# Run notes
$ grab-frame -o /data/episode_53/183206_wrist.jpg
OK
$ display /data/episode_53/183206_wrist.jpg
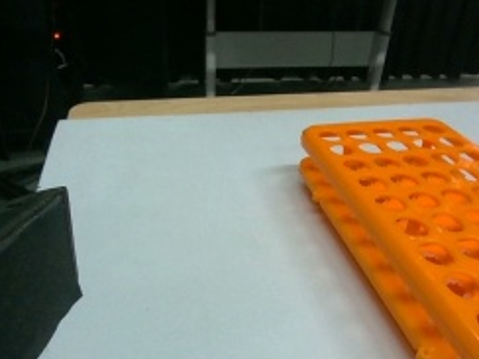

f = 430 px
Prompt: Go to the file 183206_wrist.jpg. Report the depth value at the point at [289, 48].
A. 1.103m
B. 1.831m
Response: B

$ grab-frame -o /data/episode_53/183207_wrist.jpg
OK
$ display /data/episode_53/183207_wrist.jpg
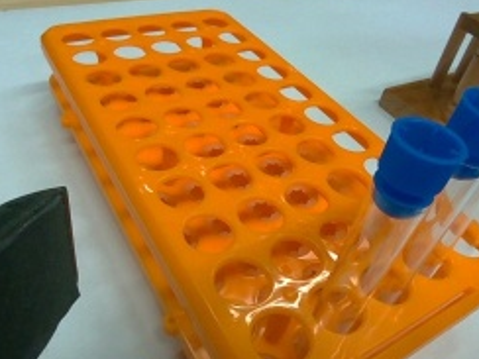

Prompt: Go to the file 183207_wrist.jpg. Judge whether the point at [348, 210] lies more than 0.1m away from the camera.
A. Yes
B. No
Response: A

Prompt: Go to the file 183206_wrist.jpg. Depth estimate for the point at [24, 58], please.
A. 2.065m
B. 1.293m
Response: B

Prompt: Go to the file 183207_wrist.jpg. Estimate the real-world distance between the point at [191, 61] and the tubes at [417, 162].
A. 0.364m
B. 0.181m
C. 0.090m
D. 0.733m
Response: B

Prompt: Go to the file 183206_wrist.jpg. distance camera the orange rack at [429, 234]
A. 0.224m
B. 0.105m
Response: A

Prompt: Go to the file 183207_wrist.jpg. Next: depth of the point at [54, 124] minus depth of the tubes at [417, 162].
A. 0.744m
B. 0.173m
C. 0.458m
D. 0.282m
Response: B

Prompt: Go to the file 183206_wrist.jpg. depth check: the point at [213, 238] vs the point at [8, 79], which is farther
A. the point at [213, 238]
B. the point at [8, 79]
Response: B

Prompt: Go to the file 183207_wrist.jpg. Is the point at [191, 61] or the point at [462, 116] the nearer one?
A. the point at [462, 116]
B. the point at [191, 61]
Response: A

